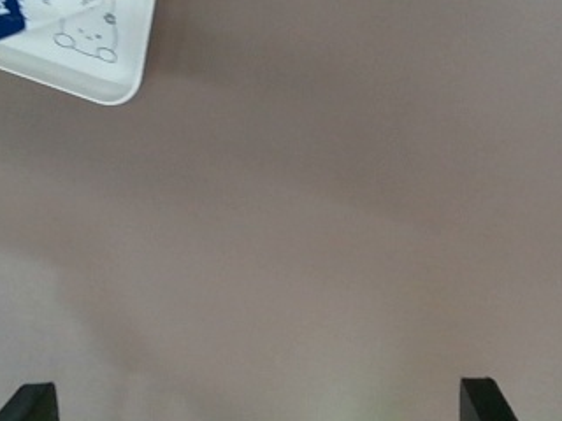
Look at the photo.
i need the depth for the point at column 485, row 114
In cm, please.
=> approx. 52.7 cm
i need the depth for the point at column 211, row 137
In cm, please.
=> approx. 60.1 cm
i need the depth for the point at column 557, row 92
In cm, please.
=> approx. 50.3 cm
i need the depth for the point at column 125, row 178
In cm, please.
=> approx. 64.5 cm
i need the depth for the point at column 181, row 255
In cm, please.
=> approx. 66.8 cm
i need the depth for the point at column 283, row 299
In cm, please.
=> approx. 66.0 cm
